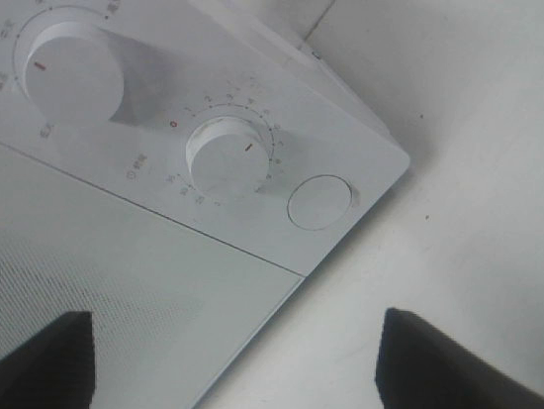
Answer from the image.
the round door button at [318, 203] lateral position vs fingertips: 1.9 in right
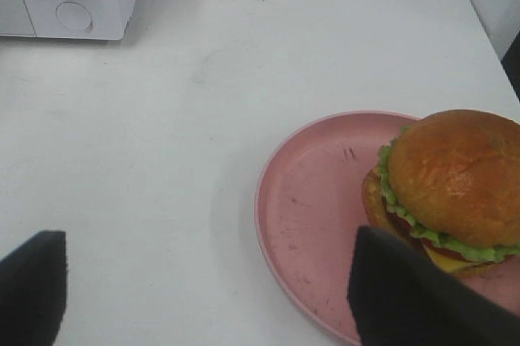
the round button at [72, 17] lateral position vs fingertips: 5.1 in left
